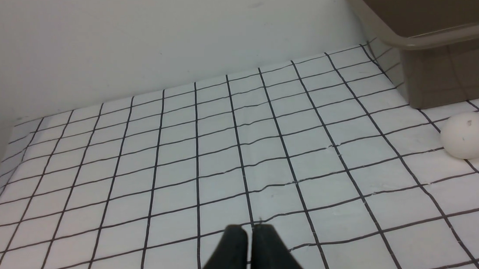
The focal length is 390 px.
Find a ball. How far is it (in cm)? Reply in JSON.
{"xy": [468, 130], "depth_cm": 32.8}
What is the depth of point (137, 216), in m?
0.384
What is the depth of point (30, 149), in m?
0.541
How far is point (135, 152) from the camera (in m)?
0.476
